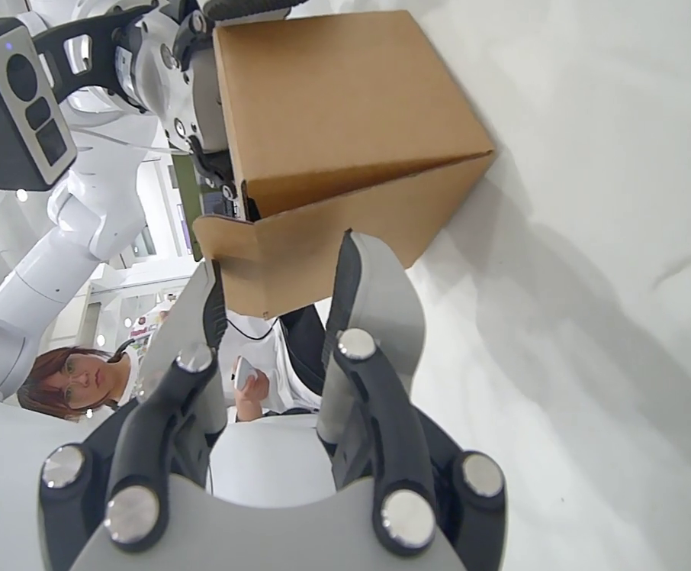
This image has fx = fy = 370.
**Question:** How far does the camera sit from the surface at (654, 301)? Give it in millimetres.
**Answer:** 89 mm

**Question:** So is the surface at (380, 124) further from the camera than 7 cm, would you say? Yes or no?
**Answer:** yes

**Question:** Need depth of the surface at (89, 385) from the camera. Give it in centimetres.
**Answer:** 82.2 cm

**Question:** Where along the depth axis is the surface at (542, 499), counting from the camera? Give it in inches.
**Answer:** 5.6 in

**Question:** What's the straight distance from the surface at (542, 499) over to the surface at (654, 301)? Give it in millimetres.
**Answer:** 92 mm

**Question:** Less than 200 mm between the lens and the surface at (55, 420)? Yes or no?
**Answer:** no

